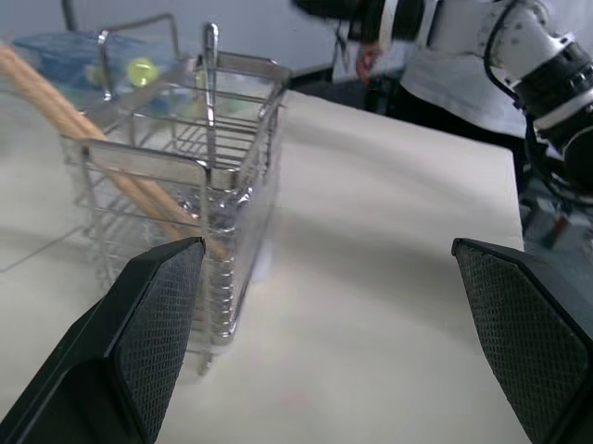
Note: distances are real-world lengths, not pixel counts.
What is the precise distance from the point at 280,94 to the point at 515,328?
0.23 metres

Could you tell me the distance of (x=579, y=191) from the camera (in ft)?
1.02

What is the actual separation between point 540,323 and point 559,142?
0.32 metres

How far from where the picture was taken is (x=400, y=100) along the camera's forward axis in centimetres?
88.0

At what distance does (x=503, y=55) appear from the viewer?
0.31 metres

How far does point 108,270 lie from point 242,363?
10.2 cm

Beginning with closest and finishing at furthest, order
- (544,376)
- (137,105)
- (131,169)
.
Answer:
(544,376)
(131,169)
(137,105)

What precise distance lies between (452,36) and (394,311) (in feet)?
0.81

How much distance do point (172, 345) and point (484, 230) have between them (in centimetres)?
40.8

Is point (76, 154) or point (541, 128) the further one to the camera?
point (541, 128)

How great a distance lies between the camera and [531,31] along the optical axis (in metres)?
0.29

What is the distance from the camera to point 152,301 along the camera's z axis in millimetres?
69

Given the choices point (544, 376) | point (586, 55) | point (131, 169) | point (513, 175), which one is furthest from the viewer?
point (513, 175)

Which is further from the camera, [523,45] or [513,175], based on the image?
[513,175]

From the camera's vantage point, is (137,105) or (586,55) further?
(586,55)

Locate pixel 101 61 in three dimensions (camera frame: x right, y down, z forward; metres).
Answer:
(-0.097, -0.082, 0.182)

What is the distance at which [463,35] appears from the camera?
32.0 centimetres

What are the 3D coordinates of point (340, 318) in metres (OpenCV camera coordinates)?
(0.034, 0.071, 0.277)

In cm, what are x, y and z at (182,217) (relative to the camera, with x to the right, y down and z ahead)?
(-5.2, -0.3, 17.1)

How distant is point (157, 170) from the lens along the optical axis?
0.15 meters

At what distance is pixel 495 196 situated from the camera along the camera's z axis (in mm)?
487

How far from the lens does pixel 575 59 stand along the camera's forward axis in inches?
11.45

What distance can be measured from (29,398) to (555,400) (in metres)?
0.08
